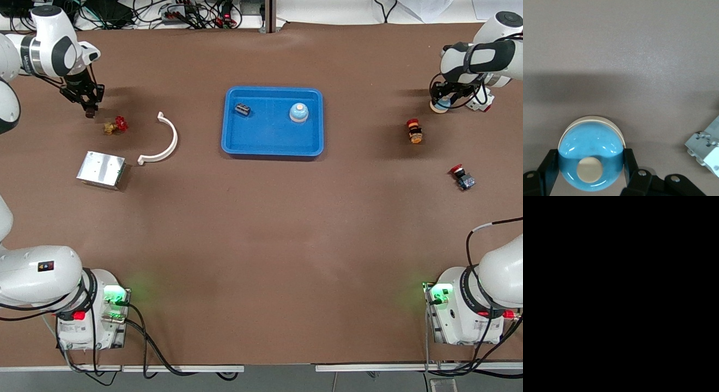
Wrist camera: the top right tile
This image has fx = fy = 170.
| the blue bell at (590, 162) est. width | 5.3 cm |
| camera depth of the blue bell at (590, 162) | 12.8 cm |
